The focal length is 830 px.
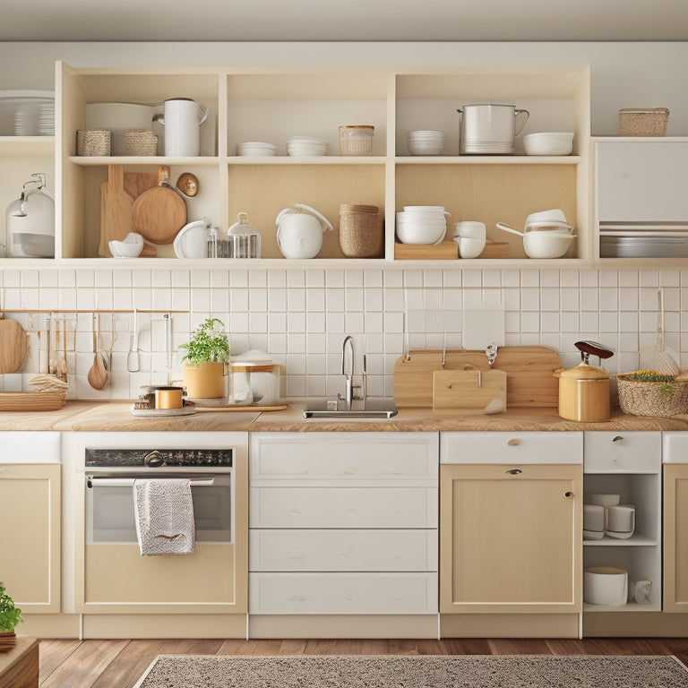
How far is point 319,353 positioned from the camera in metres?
3.91

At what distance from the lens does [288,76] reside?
3.62 meters

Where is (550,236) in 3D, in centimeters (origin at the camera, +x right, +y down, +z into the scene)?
(89, -47, 357)

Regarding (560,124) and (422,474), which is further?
(560,124)

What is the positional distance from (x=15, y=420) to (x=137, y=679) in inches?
44.4

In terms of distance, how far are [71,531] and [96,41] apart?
2.23 meters

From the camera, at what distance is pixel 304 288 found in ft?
12.8

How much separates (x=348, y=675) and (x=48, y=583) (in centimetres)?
124

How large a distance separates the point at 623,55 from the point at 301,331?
1.97m

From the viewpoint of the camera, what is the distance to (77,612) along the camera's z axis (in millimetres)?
3260

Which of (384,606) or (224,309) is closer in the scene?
(384,606)

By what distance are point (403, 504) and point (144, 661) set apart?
114 cm

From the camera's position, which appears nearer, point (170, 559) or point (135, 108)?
point (170, 559)

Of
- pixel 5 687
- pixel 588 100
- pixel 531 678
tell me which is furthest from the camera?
pixel 588 100

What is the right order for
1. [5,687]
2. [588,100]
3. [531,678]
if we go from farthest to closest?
[588,100], [531,678], [5,687]

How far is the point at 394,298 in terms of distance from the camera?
3893mm

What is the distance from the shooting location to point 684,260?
355cm

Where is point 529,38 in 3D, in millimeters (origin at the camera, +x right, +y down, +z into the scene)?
(852, -1402, 3793)

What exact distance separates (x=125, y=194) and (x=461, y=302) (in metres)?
1.64

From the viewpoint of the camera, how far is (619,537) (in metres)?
3.39

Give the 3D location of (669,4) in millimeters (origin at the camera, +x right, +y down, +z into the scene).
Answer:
(1342, -1398, 3412)

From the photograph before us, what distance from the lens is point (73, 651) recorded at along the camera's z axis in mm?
3189

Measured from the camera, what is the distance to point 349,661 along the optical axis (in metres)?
3.07
